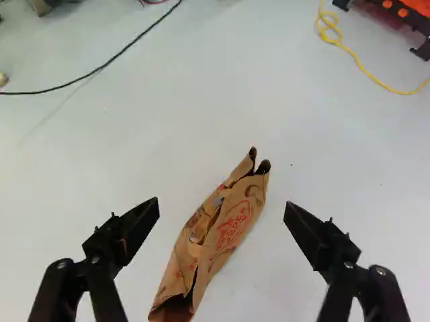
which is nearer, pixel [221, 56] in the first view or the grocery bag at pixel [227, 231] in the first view The grocery bag at pixel [227, 231] in the first view
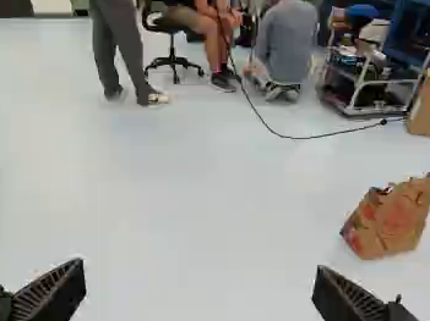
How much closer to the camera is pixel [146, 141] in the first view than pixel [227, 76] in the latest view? 248.2 centimeters
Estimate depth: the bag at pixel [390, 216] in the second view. 125.0 centimeters
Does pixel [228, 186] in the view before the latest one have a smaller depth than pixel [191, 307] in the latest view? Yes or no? Yes
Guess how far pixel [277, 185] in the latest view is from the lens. 168.2 centimeters
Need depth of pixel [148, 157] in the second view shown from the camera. 183.6 centimeters
